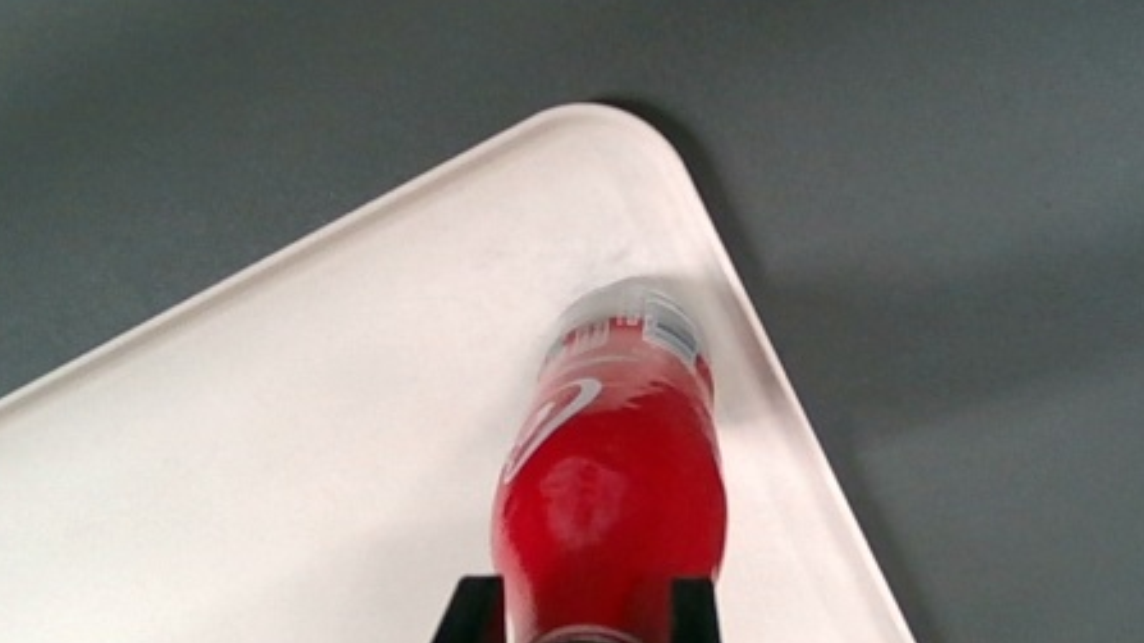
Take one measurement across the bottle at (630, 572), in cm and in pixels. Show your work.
True size ≈ 3.9 cm
Edge pixels: (499, 571), (714, 573)
Size in the image = √((714 - 499)² + (573 - 571)²) = 215 px
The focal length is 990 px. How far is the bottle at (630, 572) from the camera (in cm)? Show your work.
Distance = focal length · true size / size in the image = 990 · 3.9 / 215 = 18.0 cm
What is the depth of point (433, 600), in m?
0.34
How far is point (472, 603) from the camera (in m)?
0.14
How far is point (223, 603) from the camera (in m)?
0.35
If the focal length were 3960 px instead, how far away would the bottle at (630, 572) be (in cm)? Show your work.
Distance = focal length · true size / size in the image = 3960 · 3.9 / 215 = 71.8 cm
